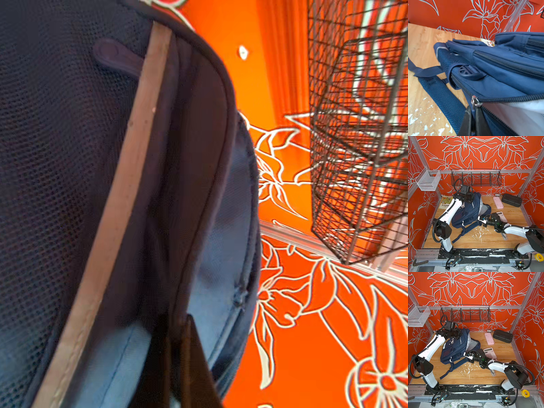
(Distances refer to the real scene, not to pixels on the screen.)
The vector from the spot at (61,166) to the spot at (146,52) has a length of 64 mm.
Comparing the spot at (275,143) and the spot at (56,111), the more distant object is the spot at (275,143).
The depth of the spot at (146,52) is 104 mm.
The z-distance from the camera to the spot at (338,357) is 630 mm.
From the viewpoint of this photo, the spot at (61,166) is 88 mm away.
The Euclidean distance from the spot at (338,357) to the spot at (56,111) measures 773 mm.
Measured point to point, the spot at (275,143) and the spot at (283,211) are 271 mm apart.
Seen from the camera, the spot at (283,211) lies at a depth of 710 mm.
